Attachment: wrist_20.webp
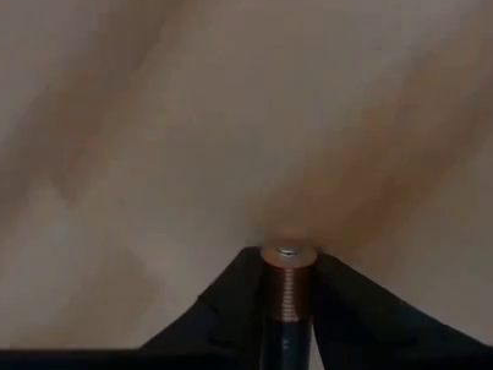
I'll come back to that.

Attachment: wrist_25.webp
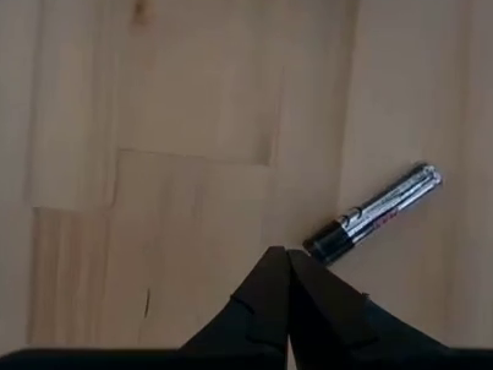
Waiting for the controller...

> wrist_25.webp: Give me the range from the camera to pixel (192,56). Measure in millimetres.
114
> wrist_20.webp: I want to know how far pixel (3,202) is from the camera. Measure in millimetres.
117
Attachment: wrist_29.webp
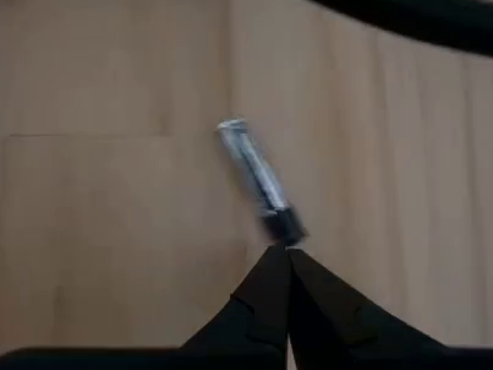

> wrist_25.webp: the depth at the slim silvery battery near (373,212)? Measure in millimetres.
112
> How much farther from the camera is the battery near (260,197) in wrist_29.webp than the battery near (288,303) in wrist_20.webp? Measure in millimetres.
26
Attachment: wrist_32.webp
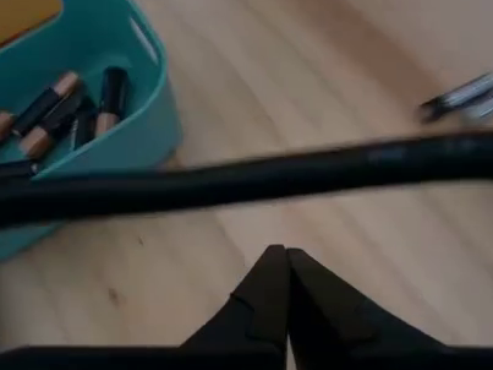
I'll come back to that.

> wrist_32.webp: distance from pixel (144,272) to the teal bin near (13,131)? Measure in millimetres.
117
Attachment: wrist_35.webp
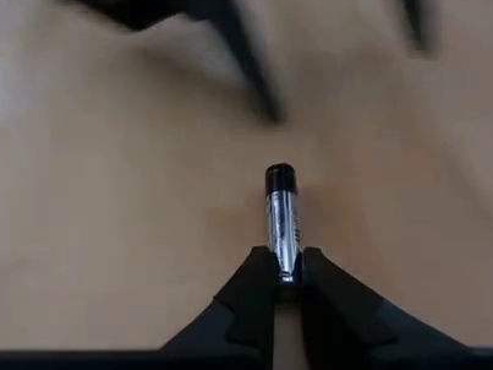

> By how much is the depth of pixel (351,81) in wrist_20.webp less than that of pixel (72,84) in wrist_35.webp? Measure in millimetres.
83
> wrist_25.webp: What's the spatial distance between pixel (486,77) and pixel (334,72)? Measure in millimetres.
43
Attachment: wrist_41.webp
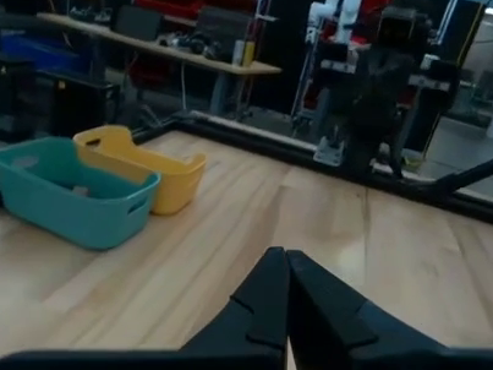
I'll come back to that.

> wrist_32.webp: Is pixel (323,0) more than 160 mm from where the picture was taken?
yes
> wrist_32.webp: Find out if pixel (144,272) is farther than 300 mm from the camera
no
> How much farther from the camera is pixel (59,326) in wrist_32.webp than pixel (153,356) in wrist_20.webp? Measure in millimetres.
160
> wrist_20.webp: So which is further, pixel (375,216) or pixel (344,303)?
pixel (375,216)
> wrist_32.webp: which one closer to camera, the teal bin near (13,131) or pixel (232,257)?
pixel (232,257)
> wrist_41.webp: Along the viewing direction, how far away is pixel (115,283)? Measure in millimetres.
349
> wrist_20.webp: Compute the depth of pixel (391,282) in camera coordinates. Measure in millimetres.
108
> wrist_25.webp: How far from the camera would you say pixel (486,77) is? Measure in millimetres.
112
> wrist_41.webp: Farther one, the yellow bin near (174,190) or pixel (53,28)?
pixel (53,28)
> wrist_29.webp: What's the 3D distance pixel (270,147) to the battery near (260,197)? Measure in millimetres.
16
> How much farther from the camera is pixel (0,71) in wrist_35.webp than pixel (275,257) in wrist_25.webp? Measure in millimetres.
90
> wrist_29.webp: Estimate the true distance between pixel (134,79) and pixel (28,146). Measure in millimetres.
33
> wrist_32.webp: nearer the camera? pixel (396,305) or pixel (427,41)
pixel (396,305)
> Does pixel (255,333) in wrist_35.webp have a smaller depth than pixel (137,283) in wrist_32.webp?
yes
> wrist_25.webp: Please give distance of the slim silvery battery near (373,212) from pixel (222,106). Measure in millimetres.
52
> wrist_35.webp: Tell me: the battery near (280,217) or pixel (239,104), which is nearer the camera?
battery near (280,217)
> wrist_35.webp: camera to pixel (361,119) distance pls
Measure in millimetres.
155
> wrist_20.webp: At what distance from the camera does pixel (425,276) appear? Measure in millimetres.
106
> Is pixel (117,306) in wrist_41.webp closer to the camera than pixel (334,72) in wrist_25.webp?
no
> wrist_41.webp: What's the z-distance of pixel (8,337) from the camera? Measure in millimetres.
273
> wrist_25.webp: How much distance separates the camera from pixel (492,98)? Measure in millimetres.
112
